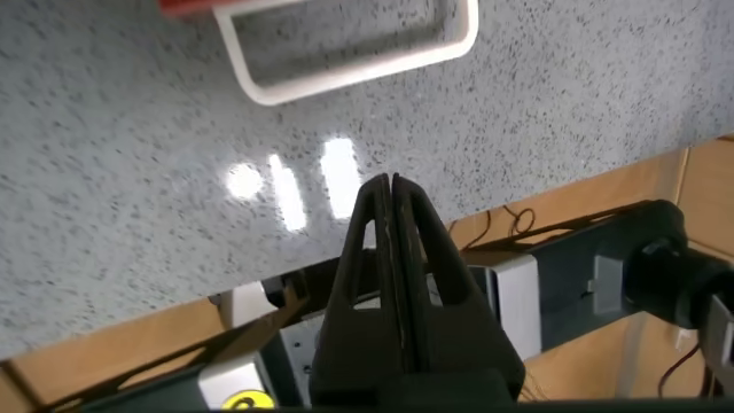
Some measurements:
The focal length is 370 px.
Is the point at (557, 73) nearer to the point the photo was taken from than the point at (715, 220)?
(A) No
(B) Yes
(B) Yes
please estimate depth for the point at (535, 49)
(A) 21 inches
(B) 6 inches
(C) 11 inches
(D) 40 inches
(C) 11 inches
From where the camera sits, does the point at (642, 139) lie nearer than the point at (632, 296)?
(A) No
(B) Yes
(B) Yes
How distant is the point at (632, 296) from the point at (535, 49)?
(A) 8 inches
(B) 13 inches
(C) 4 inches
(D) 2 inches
(B) 13 inches
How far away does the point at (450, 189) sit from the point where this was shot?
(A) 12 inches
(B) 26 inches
(A) 12 inches
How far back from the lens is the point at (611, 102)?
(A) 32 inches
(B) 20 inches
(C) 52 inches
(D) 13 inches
(D) 13 inches
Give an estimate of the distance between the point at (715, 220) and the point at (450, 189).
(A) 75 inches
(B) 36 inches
(A) 75 inches
